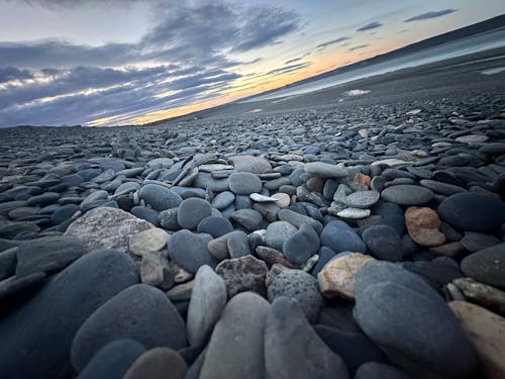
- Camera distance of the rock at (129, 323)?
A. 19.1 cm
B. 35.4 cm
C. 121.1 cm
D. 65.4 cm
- A
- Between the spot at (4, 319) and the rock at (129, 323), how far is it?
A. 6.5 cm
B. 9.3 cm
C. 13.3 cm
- B
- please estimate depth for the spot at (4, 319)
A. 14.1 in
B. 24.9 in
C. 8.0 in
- C
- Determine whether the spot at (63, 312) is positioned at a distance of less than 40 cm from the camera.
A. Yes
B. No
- A
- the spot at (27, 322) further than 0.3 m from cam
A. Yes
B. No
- B
